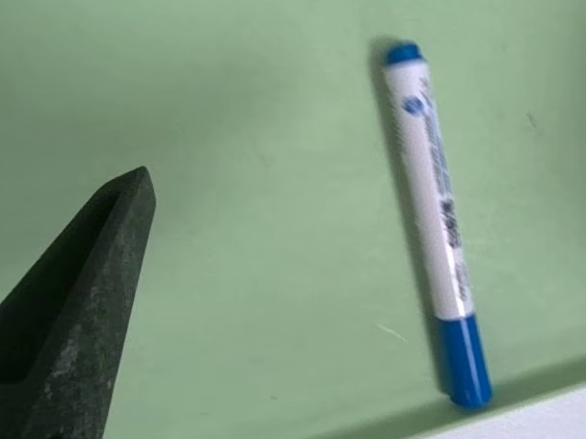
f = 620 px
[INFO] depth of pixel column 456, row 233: 0.238 metres
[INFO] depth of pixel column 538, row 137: 0.252 metres
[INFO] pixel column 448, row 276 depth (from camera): 0.239 metres
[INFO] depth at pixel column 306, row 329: 0.250 metres
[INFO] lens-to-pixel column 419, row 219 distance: 0.239 metres
